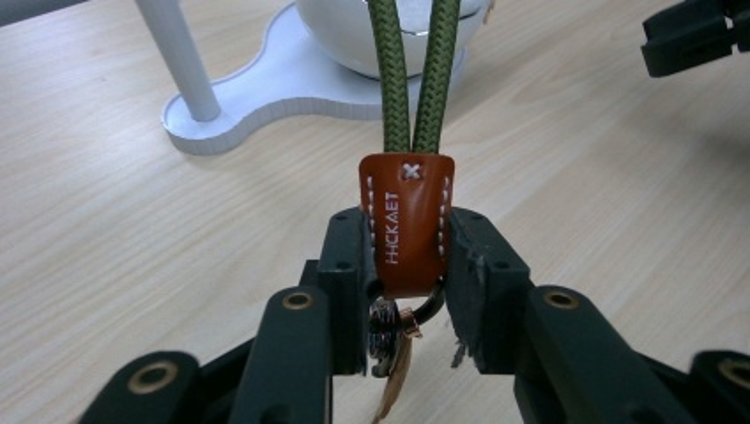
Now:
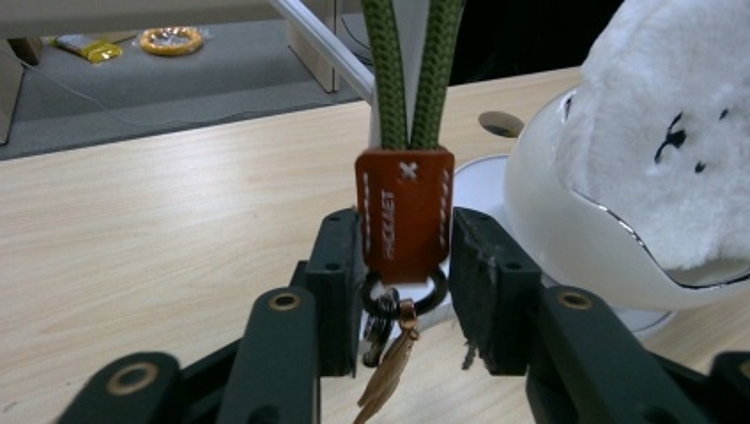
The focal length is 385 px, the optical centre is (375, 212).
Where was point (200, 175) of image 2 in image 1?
[42, 57]
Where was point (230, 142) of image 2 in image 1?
[67, 25]
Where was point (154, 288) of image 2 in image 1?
[19, 146]
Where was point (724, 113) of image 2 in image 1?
out of view
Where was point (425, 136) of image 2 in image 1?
on the gripper
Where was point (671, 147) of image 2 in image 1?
out of view
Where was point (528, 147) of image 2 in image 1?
out of view
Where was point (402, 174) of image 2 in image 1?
moved
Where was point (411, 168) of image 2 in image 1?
moved
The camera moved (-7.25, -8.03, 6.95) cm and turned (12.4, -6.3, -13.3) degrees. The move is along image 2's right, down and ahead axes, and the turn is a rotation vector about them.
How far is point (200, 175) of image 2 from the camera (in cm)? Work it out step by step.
Same point in image 1: (42, 57)
Lens distortion: small
With the camera's turn undone = (42, 57) rotated by (-12.4, 6.3, 13.3) degrees = (158, 98)
Parallax in y = 98 - 175 = -77 px
Pixels from centre = 98 - 212 = -114 px
Depth = (focal length * move down - pixels from centre * move ahead) / parallax = (385 * (-8.03) - (-114) * 6.95) / (-77) = (-3091.55 - (-792.3)) / (-77) = -2299.25 / (-77) = 29.9 cm
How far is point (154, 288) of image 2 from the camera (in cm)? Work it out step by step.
Same point in image 1: (19, 146)
Lens distortion: small
With the camera's turn undone = (19, 146) rotated by (-12.4, 6.3, 13.3) degrees = (112, 165)
Parallax in y = 165 - 288 = -123 px
Pixels from centre = 165 - 212 = -47 px
Depth = (focal length * move down - pixels from centre * move ahead) / parallax = (385 * (-8.03) - (-47) * 6.95) / (-123) = (-3091.55 - (-326.65)) / (-123) = -2764.9 / (-123) = 22.5 cm
